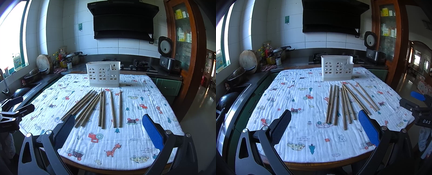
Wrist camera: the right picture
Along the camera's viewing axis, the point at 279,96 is 14.4 inches out.
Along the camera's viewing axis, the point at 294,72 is 24.7 inches out.
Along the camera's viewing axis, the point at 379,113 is 10.9 inches out.
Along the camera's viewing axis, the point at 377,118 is 10.1 inches out.
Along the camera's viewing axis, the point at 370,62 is 41.2 inches out.
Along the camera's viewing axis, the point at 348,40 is 47.1 inches out.
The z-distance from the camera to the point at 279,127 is 2.8 inches.
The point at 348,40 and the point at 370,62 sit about 21.0 inches from each other.
